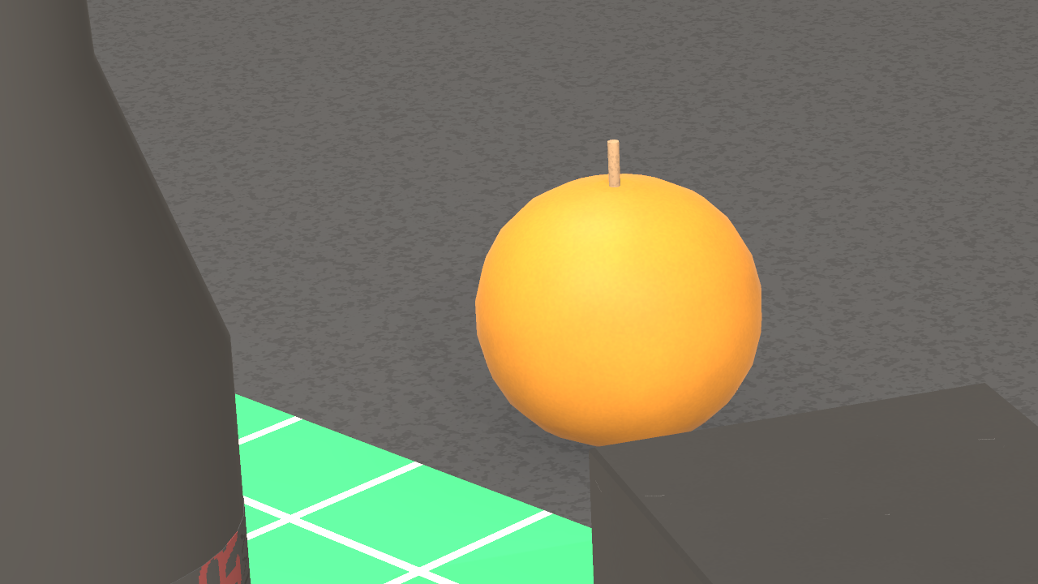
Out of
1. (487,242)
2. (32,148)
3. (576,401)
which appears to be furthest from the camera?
(487,242)

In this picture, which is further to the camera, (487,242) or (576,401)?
(487,242)

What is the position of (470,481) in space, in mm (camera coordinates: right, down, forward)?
(-11, 41, 713)

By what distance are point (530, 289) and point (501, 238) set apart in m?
0.02

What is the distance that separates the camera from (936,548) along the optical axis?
0.49 m

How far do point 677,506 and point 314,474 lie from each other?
21.8 centimetres

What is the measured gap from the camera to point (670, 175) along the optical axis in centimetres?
90.0

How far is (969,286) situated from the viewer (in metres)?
0.81

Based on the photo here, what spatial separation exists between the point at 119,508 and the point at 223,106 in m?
0.59

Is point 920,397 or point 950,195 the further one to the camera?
point 950,195

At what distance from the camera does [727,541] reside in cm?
50.0

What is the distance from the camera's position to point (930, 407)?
0.55 metres

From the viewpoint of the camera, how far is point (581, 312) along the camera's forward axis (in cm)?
69.4

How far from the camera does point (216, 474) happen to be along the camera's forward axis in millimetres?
411

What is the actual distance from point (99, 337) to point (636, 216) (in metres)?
0.32

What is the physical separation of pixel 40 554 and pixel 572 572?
282 millimetres

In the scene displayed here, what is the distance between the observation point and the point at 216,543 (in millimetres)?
413

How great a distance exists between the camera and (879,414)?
544mm

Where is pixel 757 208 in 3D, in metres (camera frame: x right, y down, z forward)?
(0.063, -0.022, 0.871)

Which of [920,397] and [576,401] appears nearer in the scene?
[920,397]

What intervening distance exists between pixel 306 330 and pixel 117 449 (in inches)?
16.02

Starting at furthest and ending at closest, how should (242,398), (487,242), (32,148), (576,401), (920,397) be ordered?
(487,242) → (242,398) → (576,401) → (920,397) → (32,148)

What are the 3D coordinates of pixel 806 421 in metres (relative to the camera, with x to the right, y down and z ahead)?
(0.048, 0.021, 0.542)
